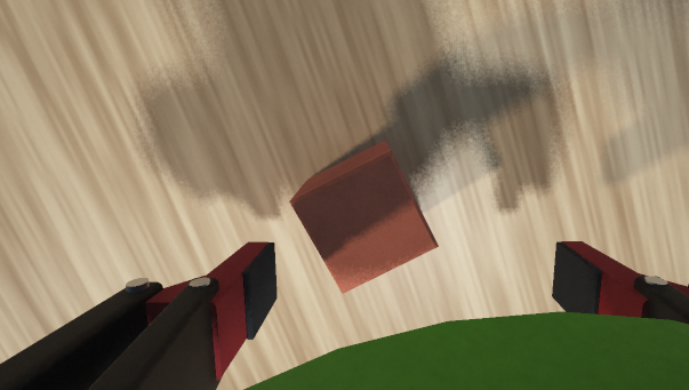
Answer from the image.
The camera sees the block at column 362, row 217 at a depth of 12.4 cm.
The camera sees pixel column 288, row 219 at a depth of 16.9 cm.
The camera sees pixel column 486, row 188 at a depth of 15.8 cm.
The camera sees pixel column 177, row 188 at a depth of 16.9 cm.
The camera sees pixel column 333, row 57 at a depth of 14.8 cm.
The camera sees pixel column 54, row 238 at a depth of 17.9 cm.
